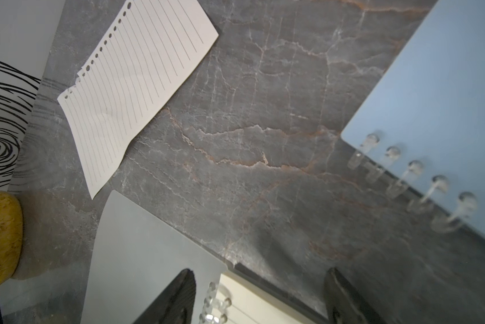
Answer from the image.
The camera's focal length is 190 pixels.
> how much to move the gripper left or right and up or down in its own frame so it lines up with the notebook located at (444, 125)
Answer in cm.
7.4 cm right; 6.7 cm up.
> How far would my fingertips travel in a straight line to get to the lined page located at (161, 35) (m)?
Approximately 0.202 m.
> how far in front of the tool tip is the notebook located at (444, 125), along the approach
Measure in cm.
Approximately 1.5 cm.
